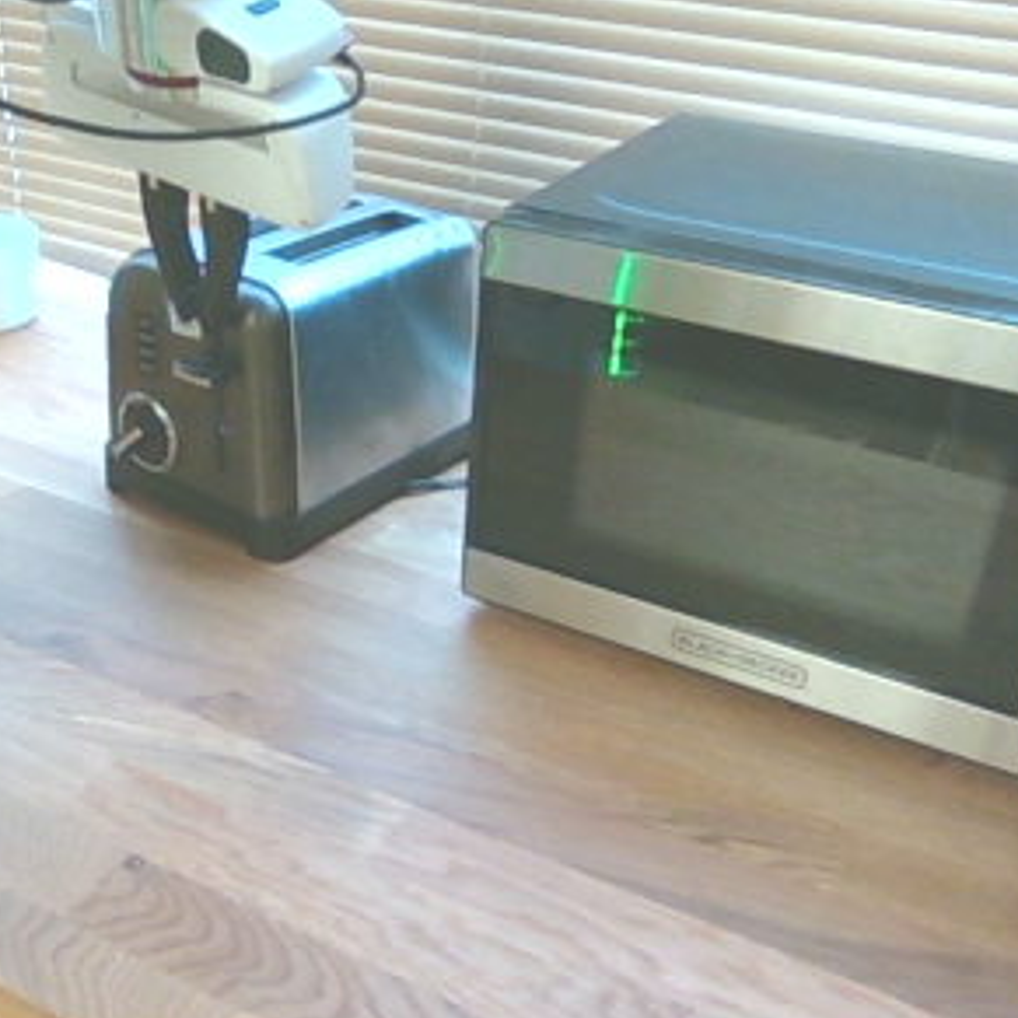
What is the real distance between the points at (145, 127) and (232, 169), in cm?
6.2
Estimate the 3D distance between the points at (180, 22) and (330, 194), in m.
0.109
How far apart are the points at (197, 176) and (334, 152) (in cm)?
8.7
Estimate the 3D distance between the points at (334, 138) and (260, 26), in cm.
6.4
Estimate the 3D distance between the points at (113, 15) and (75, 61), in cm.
8.8
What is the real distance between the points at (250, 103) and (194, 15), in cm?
4.7
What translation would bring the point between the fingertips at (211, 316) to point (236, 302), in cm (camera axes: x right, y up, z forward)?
1.6, 0.4, -2.4
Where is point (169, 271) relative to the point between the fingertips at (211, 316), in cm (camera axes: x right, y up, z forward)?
-2.3, 2.4, -1.8
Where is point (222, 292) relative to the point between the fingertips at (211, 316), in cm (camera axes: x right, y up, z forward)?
0.9, 0.8, -3.8
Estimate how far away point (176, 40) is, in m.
0.668
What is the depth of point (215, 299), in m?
0.801
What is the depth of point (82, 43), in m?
0.742
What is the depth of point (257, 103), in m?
0.673
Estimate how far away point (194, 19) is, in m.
0.658
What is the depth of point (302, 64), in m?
0.663
